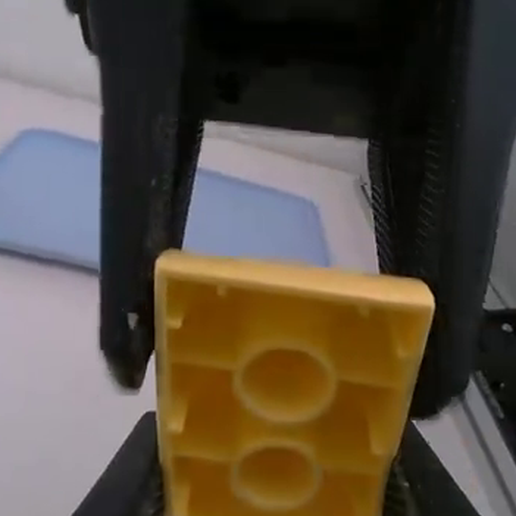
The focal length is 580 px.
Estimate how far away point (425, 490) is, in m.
0.066
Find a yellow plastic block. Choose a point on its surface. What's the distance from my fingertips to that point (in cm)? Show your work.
Where the fingertips would meet: at (278, 446), depth ≈ 9.5 cm
Yellow plastic block: at (290, 363), depth ≈ 7.3 cm
Ahead = object depth - fingertip depth = 7.3 - 9.5 = -2.2 cm
Right of the fingertips ≈ 0.1 cm
Down from the fingertips ≈ -1.8 cm
Distance = √(ahead² + right² + down²) = √((-2.2)² + 0.1² + (-1.8)²) = 2.8 cm
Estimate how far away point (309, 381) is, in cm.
7.3
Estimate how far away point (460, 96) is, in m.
0.071
